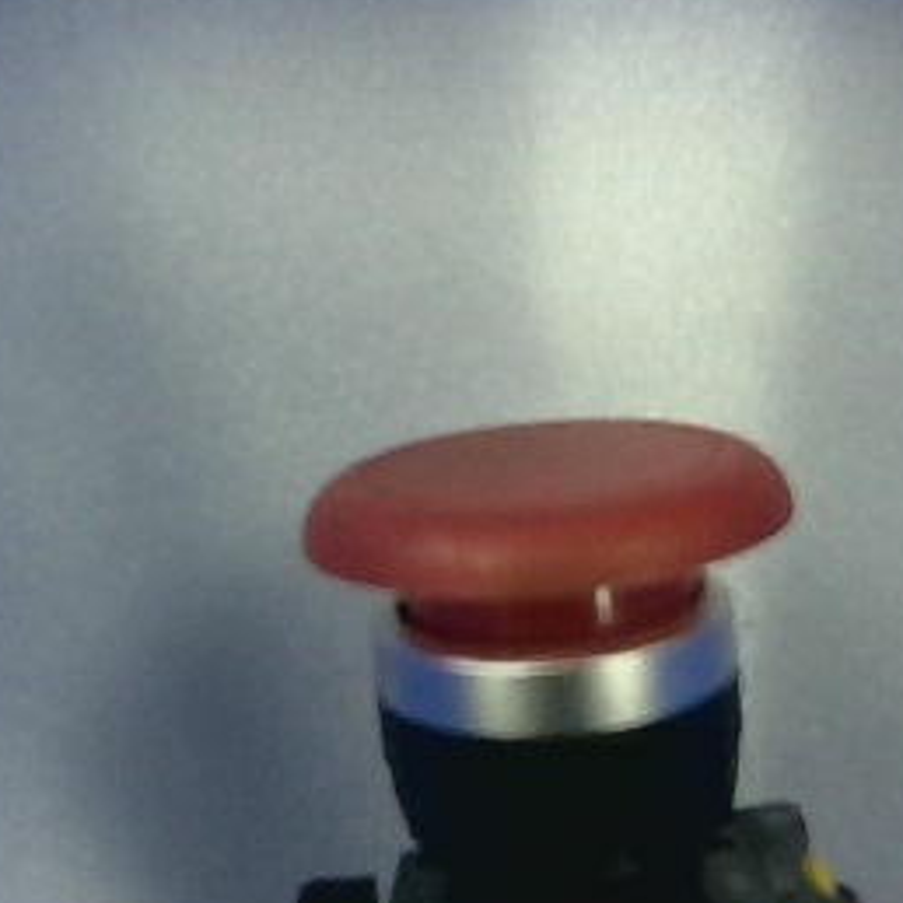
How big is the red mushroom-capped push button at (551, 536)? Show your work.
Real size ~ 4.2 cm
Edge pixels: (306, 548), (781, 526)
Size in the image = sqrt((781 - 306)**2 + (548 - 526)**2) = 476 px
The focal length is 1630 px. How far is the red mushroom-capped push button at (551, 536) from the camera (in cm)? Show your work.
Depth = focal length * real size / size in the image = 1630 * 4.2 / 476 = 14.4 cm
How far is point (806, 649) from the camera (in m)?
0.17
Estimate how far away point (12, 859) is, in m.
0.17
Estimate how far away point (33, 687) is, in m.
0.17
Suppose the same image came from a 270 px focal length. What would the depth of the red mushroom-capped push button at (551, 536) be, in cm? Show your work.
Depth = focal length * real size / size in the image = 270 * 4.2 / 476 = 2.4 cm
